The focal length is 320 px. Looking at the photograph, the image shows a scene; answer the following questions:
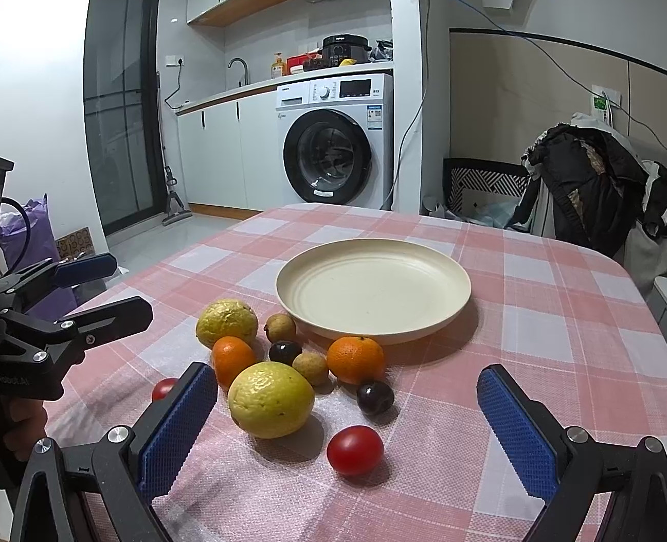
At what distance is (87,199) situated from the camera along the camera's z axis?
1.180m

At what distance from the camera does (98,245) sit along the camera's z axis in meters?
1.277

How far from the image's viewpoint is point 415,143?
46.99 inches

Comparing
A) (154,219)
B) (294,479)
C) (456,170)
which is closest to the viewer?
(294,479)

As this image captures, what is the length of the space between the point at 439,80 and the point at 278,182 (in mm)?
1029

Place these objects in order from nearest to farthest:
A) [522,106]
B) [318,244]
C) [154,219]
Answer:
[318,244] → [522,106] → [154,219]

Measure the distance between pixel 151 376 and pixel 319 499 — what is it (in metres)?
0.175

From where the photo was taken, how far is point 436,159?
1392 mm

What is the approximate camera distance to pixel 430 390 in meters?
0.206

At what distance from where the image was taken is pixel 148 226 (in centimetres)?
210.9

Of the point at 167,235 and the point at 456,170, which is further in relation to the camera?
the point at 167,235

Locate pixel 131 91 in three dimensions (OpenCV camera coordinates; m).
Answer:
(-1.477, -1.305, 1.667)

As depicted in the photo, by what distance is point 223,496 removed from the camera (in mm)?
138

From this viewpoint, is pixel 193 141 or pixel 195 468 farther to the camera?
pixel 193 141

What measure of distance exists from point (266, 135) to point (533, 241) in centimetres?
157.0

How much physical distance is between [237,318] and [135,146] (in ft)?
7.732

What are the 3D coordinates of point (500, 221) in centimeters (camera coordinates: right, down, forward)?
(85.2, -25.9, 145.1)

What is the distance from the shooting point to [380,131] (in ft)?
3.955

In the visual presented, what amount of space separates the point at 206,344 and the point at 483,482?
217 millimetres

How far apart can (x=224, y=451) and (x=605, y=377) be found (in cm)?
29.9

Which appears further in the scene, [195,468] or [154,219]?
[154,219]

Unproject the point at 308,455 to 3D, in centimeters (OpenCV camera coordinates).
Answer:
(-1.6, 11.0, 16.5)

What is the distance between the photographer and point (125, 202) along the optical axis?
1.935m
